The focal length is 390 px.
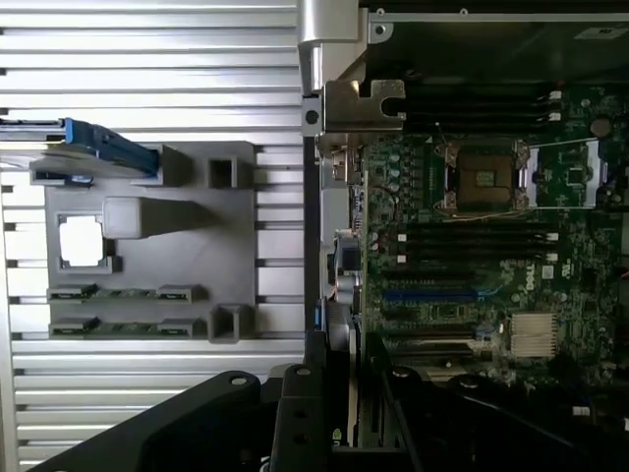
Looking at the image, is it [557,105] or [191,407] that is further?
[557,105]

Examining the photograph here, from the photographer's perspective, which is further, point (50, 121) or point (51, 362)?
point (51, 362)

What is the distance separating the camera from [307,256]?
0.40 m

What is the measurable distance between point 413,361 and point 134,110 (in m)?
0.39

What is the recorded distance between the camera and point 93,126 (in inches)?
9.94

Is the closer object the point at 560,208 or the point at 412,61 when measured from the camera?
the point at 412,61

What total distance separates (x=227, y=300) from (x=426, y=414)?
342 mm

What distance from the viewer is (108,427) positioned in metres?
0.42

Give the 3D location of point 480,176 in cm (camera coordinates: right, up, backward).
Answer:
(16.5, 6.3, -38.2)

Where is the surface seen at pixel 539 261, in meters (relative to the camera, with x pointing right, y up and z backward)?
(0.228, -0.021, -0.389)

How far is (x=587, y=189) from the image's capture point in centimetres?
33.4

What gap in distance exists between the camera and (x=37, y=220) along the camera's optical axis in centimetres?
40.5

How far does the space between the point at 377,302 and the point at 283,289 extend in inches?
3.91

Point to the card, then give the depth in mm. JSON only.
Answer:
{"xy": [353, 379], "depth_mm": 134}

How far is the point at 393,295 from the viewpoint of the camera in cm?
39.1

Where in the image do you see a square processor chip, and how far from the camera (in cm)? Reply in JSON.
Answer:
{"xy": [81, 242], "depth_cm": 38.8}

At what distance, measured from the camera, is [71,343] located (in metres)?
0.41

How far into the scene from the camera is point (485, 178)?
0.38 meters

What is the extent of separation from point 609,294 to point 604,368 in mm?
77
